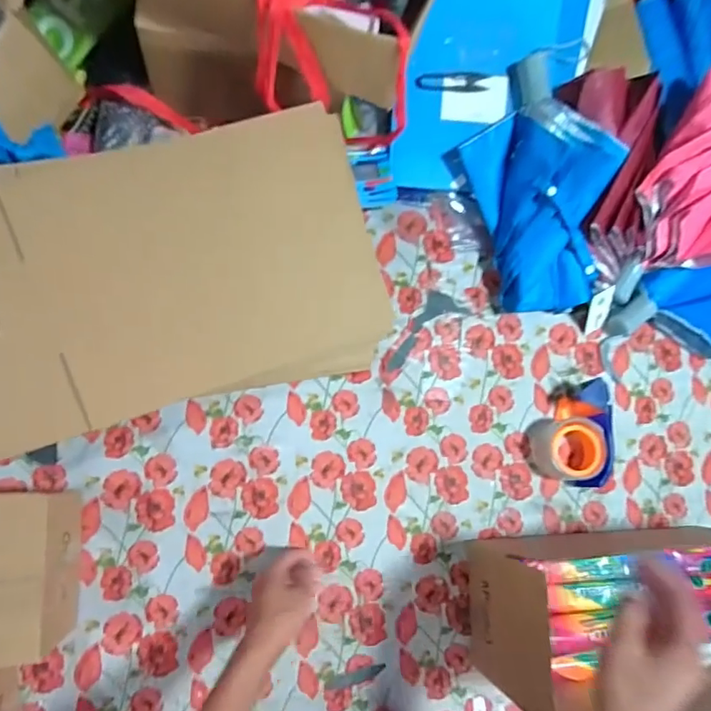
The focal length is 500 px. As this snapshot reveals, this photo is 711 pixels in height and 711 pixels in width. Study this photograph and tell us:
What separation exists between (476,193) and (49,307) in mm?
568

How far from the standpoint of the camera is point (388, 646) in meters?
0.62

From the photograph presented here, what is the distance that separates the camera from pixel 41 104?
0.59 meters

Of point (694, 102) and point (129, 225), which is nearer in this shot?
point (129, 225)

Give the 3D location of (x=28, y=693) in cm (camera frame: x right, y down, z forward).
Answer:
(-38.4, 39.8, 52.9)

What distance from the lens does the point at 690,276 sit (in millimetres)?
774

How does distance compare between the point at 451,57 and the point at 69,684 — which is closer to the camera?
the point at 69,684

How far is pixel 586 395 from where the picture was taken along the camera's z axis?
0.70m

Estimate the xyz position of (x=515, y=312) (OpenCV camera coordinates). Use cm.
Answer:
(22.7, -5.4, 74.1)

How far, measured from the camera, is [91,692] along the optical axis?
543 millimetres

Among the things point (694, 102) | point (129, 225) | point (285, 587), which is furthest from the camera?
point (694, 102)

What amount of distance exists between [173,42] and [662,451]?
0.85 meters

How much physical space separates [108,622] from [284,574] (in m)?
0.23

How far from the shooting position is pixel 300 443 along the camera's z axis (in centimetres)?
66.3

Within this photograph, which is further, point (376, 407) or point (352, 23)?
point (376, 407)

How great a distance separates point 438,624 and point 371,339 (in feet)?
1.27

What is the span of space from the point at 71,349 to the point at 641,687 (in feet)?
2.00

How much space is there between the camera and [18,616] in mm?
470

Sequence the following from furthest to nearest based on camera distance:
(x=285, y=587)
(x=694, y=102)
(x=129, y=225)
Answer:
1. (x=694, y=102)
2. (x=129, y=225)
3. (x=285, y=587)

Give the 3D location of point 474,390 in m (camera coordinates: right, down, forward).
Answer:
(0.169, 0.057, 0.726)

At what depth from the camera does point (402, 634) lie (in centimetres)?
62.6

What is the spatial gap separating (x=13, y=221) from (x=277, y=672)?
1.964 feet

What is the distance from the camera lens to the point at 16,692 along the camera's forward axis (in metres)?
0.52
